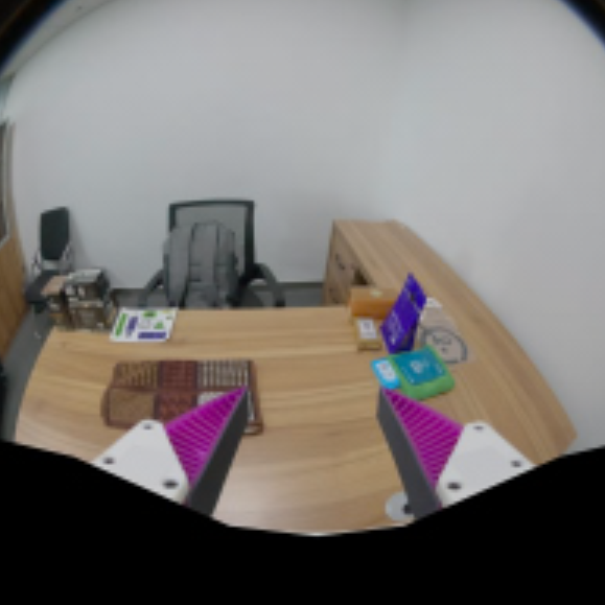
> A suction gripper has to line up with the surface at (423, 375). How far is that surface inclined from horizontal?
About 6°
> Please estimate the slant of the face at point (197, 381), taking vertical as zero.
About 88°
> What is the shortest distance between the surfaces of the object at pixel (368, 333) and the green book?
About 2.2 in
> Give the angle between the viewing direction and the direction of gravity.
About 53°
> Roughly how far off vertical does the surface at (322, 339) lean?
About 90°
